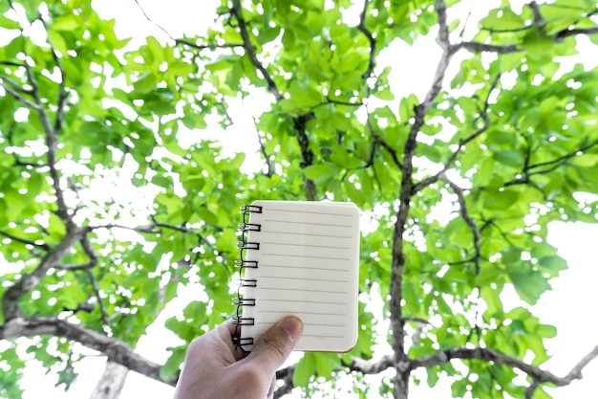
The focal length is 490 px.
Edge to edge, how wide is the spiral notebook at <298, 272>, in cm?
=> 8.1 cm wide.
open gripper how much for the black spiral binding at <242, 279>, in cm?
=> My estimate is 1.3 cm.
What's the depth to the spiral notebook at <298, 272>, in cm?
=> The camera is 33.9 cm from the spiral notebook at <298, 272>.
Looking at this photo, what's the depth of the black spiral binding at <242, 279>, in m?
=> Somewhere near 0.329 m.
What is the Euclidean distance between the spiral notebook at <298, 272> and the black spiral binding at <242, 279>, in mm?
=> I'd say 40 mm.
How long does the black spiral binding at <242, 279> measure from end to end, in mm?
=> Around 96 mm long.
